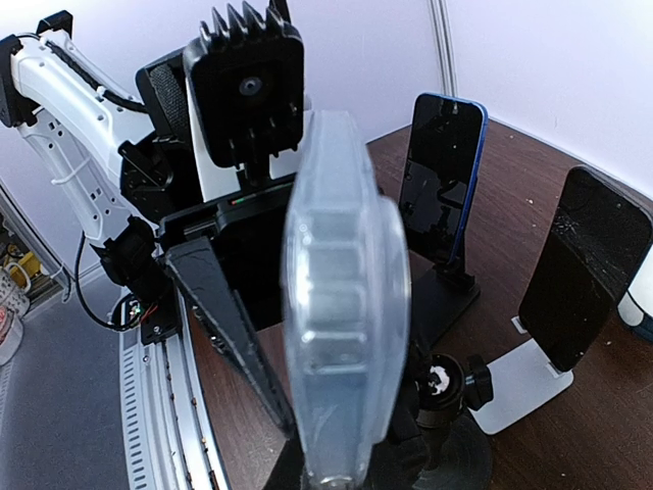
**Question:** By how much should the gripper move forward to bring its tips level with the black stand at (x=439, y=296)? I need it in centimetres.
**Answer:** Approximately 26.7 cm.

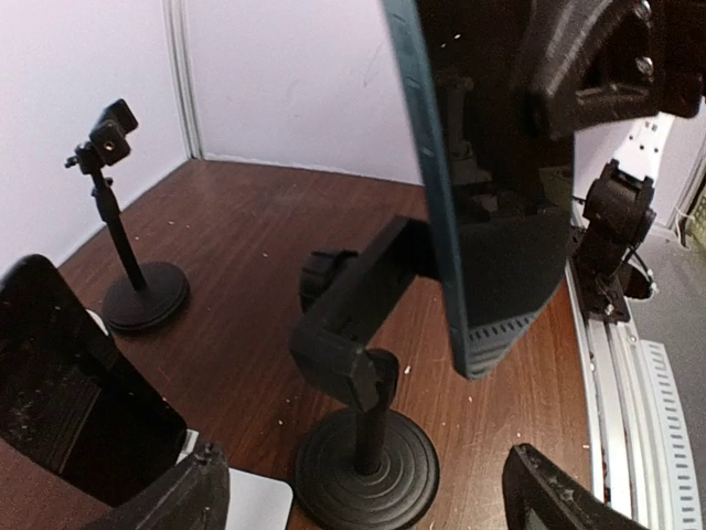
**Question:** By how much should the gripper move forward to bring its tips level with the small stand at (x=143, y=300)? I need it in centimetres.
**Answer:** Approximately 25.6 cm.

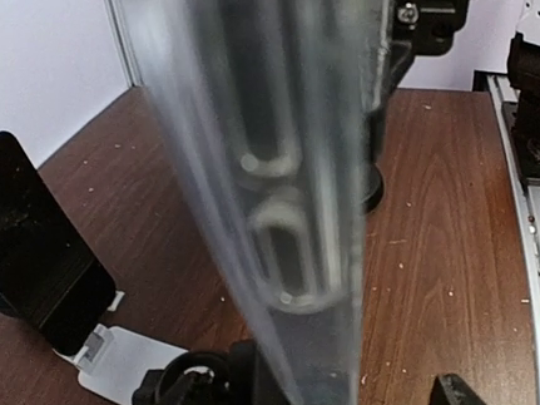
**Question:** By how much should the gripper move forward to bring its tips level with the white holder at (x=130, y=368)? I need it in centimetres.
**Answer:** Approximately 13.8 cm.

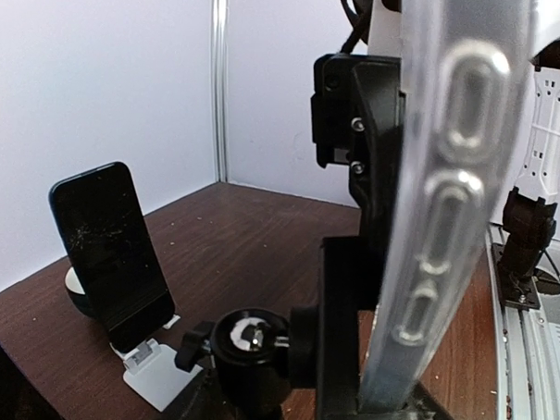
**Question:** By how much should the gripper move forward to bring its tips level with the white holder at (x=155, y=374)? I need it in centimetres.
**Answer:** Approximately 12.2 cm.

